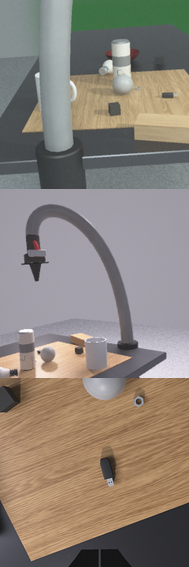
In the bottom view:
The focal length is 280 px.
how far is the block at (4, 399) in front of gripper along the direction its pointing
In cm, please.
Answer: 28.3 cm
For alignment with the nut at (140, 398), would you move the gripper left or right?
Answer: right
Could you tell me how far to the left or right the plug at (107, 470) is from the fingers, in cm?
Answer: right: 1.1 cm
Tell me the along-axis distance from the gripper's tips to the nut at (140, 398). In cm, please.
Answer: 29.4 cm
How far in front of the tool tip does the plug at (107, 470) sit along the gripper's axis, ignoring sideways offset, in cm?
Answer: 29.2 cm
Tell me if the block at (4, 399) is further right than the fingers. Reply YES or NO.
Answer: NO
